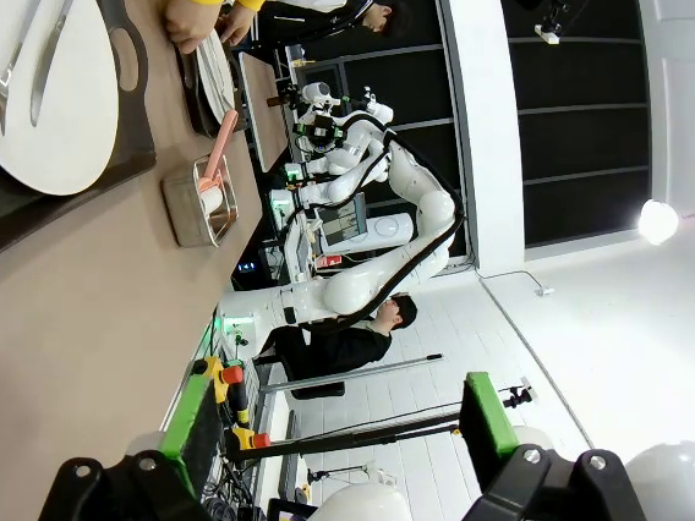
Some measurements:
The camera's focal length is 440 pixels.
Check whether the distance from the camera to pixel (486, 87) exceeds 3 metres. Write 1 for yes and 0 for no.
1
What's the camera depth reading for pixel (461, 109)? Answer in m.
~4.6 metres
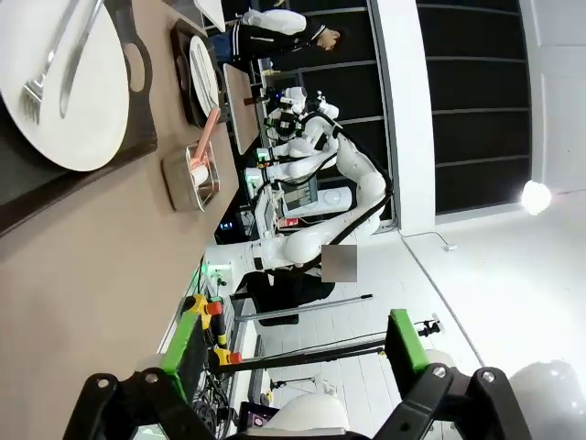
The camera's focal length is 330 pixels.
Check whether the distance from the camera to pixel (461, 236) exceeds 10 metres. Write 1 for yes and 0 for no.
0
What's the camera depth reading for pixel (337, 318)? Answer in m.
~3.6 metres
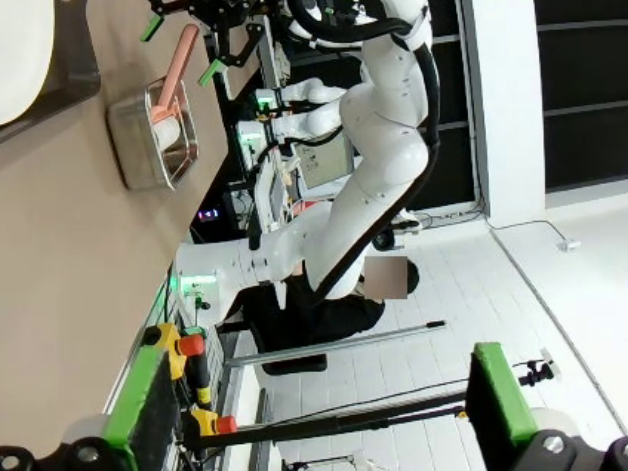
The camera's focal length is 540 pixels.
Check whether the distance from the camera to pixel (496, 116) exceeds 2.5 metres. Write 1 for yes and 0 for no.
1
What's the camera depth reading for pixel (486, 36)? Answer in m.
~4.4 metres
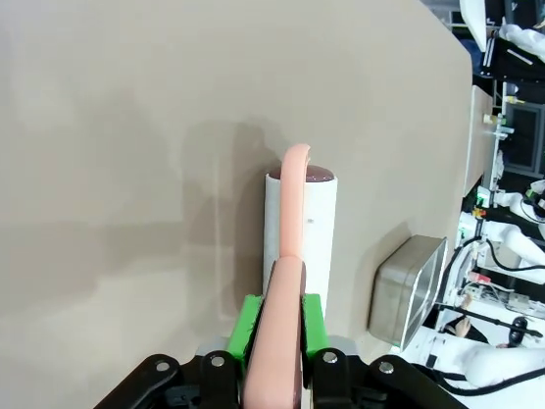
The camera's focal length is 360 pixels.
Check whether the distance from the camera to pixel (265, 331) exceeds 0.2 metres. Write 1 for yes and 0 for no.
0
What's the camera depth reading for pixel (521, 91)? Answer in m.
~3.7 metres
